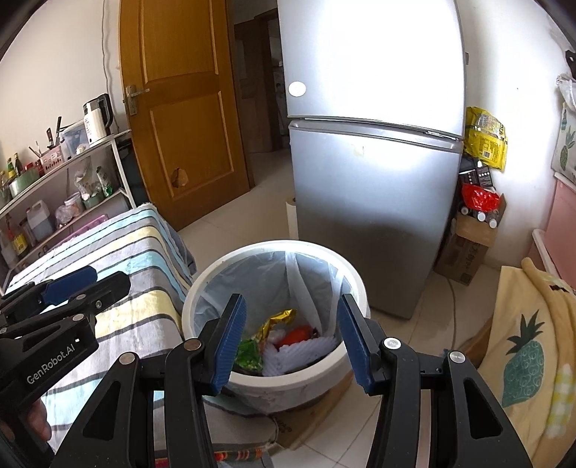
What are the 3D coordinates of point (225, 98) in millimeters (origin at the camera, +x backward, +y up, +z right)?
(-1342, 936, -430)

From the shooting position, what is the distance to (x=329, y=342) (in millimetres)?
351

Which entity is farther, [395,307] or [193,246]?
[193,246]

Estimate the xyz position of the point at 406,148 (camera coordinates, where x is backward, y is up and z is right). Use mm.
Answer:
(-438, 192, 262)

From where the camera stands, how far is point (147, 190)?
3.796 feet

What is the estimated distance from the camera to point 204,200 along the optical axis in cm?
148.5

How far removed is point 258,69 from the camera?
2.32 meters

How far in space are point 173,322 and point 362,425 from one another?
0.57 m

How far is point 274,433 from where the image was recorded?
0.24 m

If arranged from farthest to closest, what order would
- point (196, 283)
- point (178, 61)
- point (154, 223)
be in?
point (178, 61) > point (154, 223) > point (196, 283)

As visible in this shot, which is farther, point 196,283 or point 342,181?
point 342,181

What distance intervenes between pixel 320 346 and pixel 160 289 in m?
0.26

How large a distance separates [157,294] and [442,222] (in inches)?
22.91

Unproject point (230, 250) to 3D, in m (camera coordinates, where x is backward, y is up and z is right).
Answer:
(-1.172, -0.083, -0.301)

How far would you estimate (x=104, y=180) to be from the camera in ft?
3.42

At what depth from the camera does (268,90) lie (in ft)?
8.34

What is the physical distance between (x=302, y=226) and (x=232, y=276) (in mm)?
472

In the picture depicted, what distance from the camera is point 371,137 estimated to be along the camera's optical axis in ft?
1.57

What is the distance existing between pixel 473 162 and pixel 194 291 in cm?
94.1

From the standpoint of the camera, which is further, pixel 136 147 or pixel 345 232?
pixel 136 147

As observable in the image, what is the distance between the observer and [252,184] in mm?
1835

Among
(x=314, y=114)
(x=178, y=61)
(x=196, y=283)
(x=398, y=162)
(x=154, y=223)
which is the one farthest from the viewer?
(x=178, y=61)

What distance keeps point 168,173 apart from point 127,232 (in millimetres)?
995
